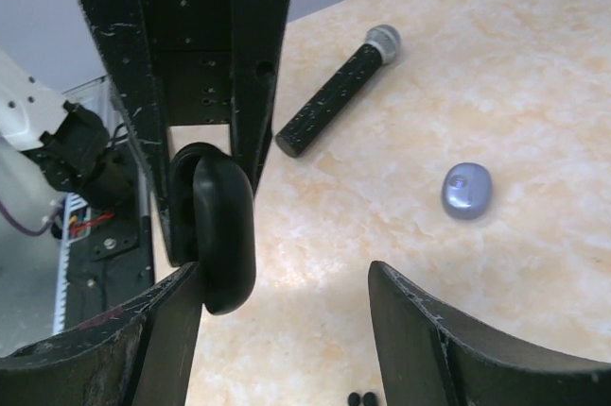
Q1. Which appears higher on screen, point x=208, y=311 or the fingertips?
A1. The fingertips

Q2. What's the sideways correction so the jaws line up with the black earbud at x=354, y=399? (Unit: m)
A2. Right by 0.054m

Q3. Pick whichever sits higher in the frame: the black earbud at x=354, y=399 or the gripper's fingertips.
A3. The gripper's fingertips

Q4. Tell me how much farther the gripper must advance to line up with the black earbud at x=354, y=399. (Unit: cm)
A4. 2.6cm

